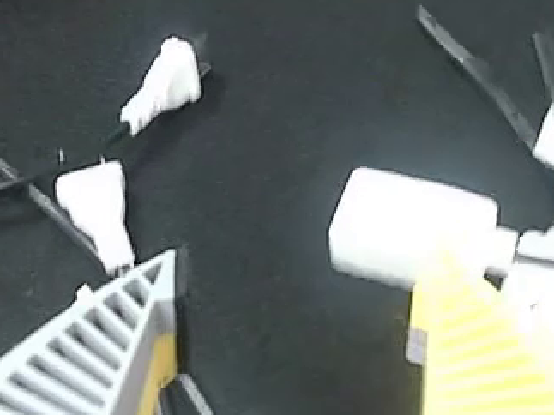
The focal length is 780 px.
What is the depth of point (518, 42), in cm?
32.1
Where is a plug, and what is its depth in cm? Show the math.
Pixel: (90, 192)
Opposite edges: (87, 169), (99, 259)
Span in the image = √((99 − 87)² + (259 − 169)²) = 91 px
Actual span ≈ 3.2 cm
Distance from the camera = focal length × actual span / span in the image = 780 × 3.2 / 91 = 27.4 cm
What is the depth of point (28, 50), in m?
0.312
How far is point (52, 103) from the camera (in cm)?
29.6
